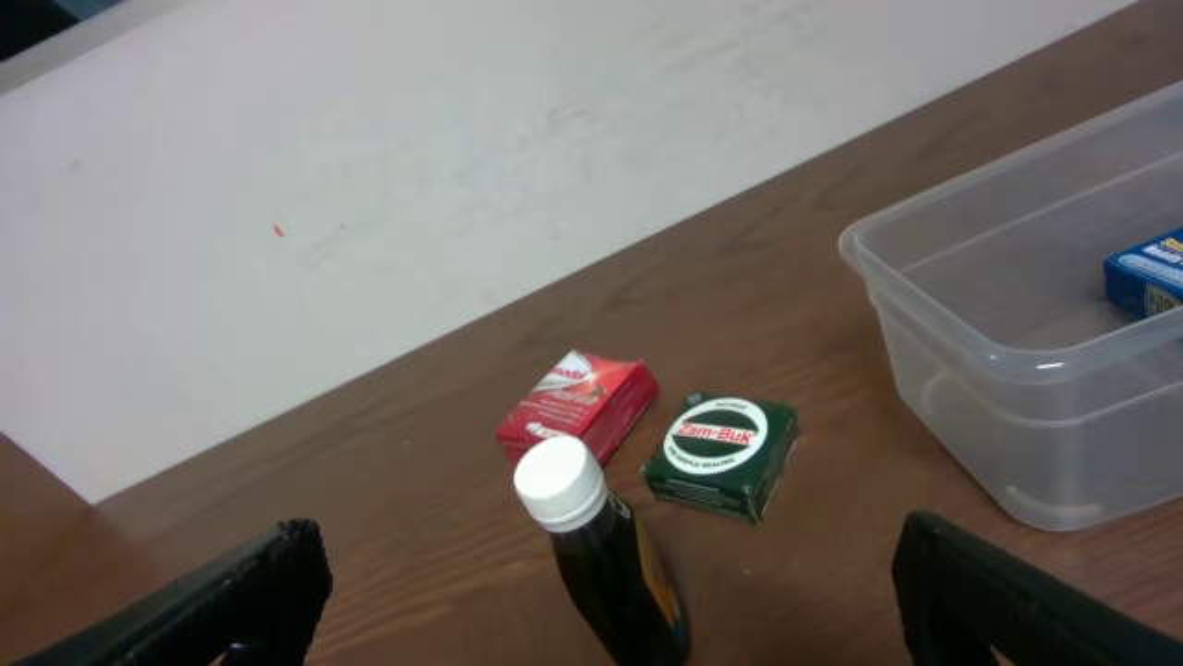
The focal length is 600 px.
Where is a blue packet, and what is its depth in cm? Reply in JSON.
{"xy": [1143, 269], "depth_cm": 28.1}
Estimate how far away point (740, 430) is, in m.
0.32
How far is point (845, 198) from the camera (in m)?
0.53
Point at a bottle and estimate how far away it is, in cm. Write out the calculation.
Location: (621, 592)
Edges: (562, 578), (644, 535)
Size in the image = √((644 − 562)² + (578 − 535)²) = 93 px
Real size ≈ 3.5 cm
Depth = focal length × real size ÷ size in the image = 600 × 3.5 ÷ 93 = 22.6 cm
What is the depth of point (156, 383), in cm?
63.2
